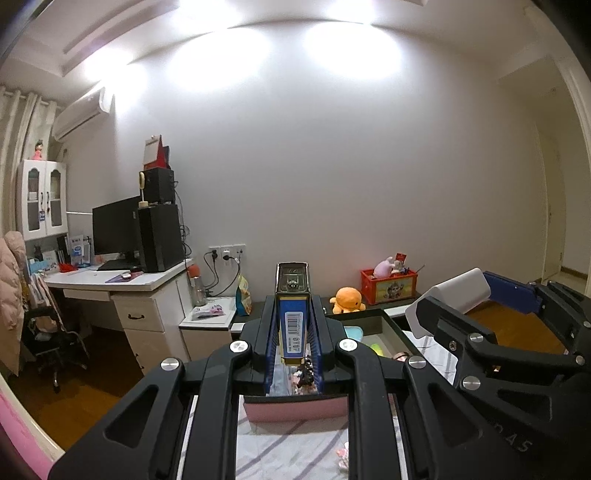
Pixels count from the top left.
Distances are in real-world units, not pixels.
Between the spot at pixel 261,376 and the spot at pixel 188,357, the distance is 133.5 cm.
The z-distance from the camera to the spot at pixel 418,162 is 132.4 cm.
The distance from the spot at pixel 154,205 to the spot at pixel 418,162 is 167.2 cm.
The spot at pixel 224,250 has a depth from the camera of 139.0 cm.
